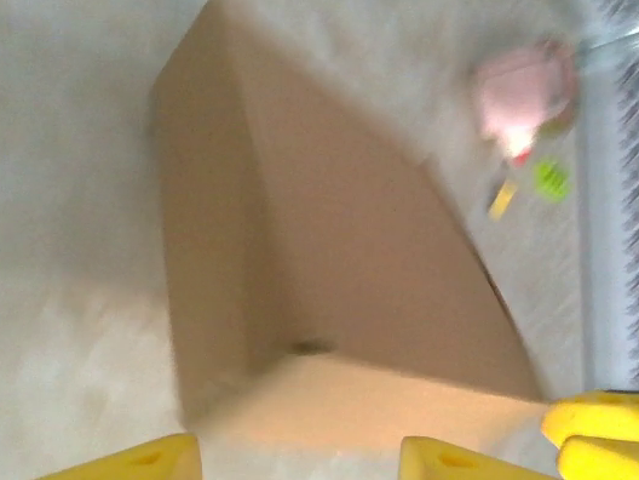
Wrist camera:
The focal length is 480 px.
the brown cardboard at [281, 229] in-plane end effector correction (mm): left: 5, then up: 29
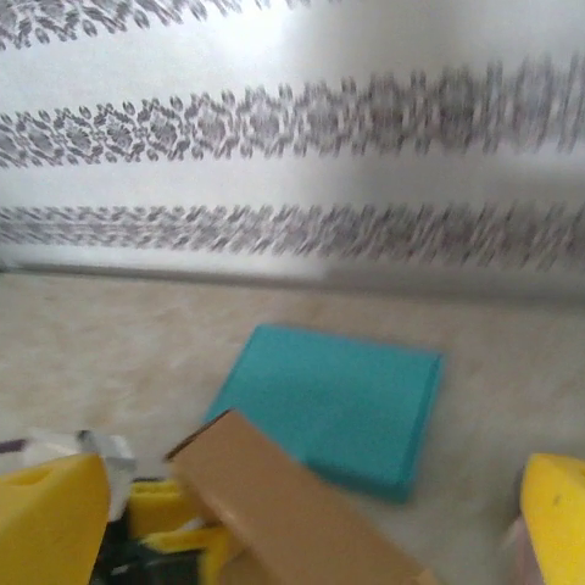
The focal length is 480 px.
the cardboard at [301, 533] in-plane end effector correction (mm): left: 6, then down: 139
